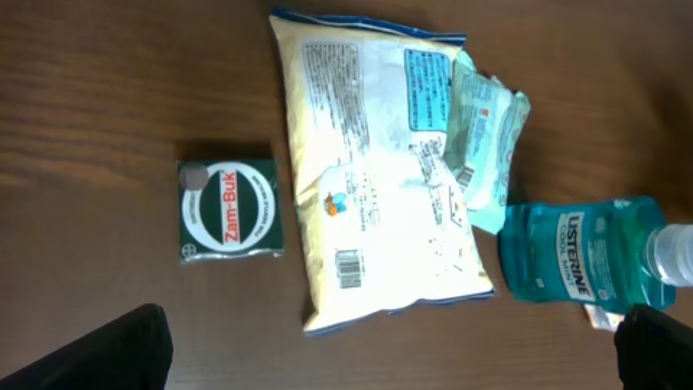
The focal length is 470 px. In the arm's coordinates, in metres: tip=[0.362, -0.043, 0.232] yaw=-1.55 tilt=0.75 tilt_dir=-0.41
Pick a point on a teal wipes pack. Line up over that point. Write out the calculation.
Teal wipes pack: at (487, 137)
Where the gripper would land: (258, 285)
Gap right in the picture ≈ 0.157 m
Gap up in the picture ≈ 0.110 m
Picture right, in the arm's axes = (cos(yaw), sin(yaw)) = (cos(-1.55), sin(-1.55)) = (0.021, -1.000)
Picture up, in the arm's axes = (-sin(yaw), cos(yaw)) = (1.000, 0.021)
Move = gap right · picture right + gap up · picture up = 0.157 · (0.021, -1.000) + 0.110 · (1.000, 0.021) = (0.113, -0.155) m
New position = tip + move = (0.362, -0.043) + (0.113, -0.155) = (0.475, -0.198) m
Distance to move = √(0.113² + (-0.155)²) = 0.192 m
Lined up to begin with (within 0.02 m)? 0.192 ≥ 0.02, so no
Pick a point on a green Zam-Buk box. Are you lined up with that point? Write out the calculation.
Green Zam-Buk box: at (227, 207)
Where the gripper would land: (258, 285)
Gap right in the picture ≈ -0.024 m
Gap up in the picture ≈ 0.049 m
Picture right, in the arm's axes = (cos(yaw), sin(yaw)) = (cos(-1.55), sin(-1.55)) = (0.021, -1.000)
Picture up, in the arm's axes = (-sin(yaw), cos(yaw)) = (1.000, 0.021)
Move = gap right · picture right + gap up · picture up = -0.024 · (0.021, -1.000) + 0.049 · (1.000, 0.021) = (0.048, 0.025) m
New position = tip + move = (0.362, -0.043) + (0.048, 0.025) = (0.410, -0.018) m
Distance to move = √(0.048² + 0.025²) = 0.054 m
Lined up (within 0.02 m)? 0.054 ≥ 0.02, so no
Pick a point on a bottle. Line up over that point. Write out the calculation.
Bottle: at (595, 253)
Where the gripper would land: (258, 285)
Gap right in the picture ≈ 0.189 m
Gap up in the picture ≈ 0.022 m
Picture right, in the arm's axes = (cos(yaw), sin(yaw)) = (cos(-1.55), sin(-1.55)) = (0.021, -1.000)
Picture up, in the arm's axes = (-sin(yaw), cos(yaw)) = (1.000, 0.021)
Move = gap right · picture right + gap up · picture up = 0.189 · (0.021, -1.000) + 0.022 · (1.000, 0.021) = (0.026, -0.189) m
New position = tip + move = (0.362, -0.043) + (0.026, -0.189) = (0.388, -0.232) m
Distance to move = √(0.026² + (-0.189)²) = 0.191 m
Lined up to begin with (within 0.02 m)? 0.191 ≥ 0.02, so no
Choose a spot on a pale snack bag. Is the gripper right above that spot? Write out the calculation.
Pale snack bag: at (371, 181)
Where the gripper would land: (258, 285)
Gap right in the picture ≈ 0.062 m
Gap up in the picture ≈ 0.068 m
Picture right, in the arm's axes = (cos(yaw), sin(yaw)) = (cos(-1.55), sin(-1.55)) = (0.021, -1.000)
Picture up, in the arm's axes = (-sin(yaw), cos(yaw)) = (1.000, 0.021)
Move = gap right · picture right + gap up · picture up = 0.062 · (0.021, -1.000) + 0.068 · (1.000, 0.021) = (0.069, -0.061) m
New position = tip + move = (0.362, -0.043) + (0.069, -0.061) = (0.431, -0.104) m
Distance to move = √(0.069² + (-0.061)²) = 0.092 m
Lined up (within 0.02 m)? 0.092 ≥ 0.02, so no
